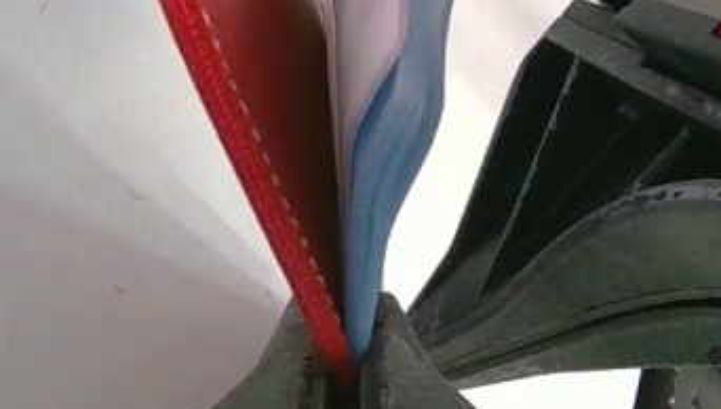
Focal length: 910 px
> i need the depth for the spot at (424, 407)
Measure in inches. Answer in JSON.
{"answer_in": 3.7}
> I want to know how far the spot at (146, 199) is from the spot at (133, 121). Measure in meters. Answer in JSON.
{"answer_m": 0.023}
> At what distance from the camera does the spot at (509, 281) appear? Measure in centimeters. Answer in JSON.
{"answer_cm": 16.2}
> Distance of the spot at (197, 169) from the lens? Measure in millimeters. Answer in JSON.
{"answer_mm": 247}
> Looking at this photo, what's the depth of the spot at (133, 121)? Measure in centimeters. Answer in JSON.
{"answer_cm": 24.1}
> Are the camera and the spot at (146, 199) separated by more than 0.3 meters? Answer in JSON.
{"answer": false}
